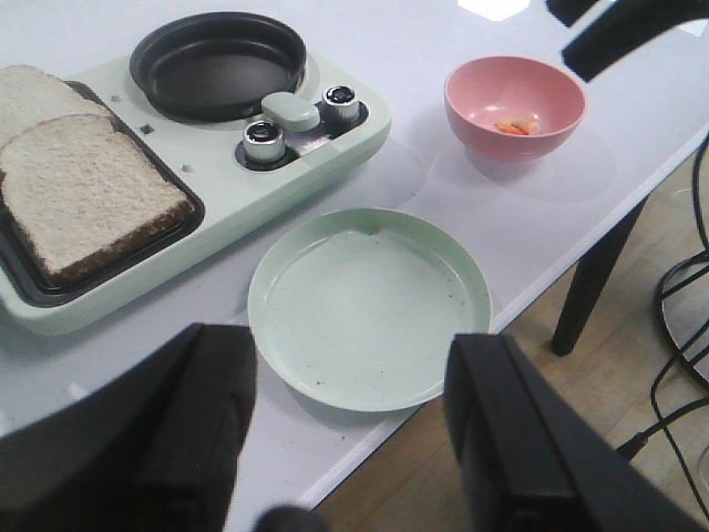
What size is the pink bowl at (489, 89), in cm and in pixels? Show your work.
Physical size ≈ 13.2 cm
Edges: (447, 108), (584, 108)
Size in the image = 584 - 447 = 137 px
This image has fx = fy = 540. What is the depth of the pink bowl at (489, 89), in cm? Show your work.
Depth = focal length · physical size / size in the image = 540 · 13.2 / 137 = 52.0 cm
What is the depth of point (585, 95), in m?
0.520
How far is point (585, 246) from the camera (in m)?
0.482
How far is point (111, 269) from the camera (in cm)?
38.0
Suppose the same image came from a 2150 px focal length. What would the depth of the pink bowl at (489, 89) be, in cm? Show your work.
Depth = focal length · physical size / size in the image = 2150 · 13.2 / 137 = 207.2 cm
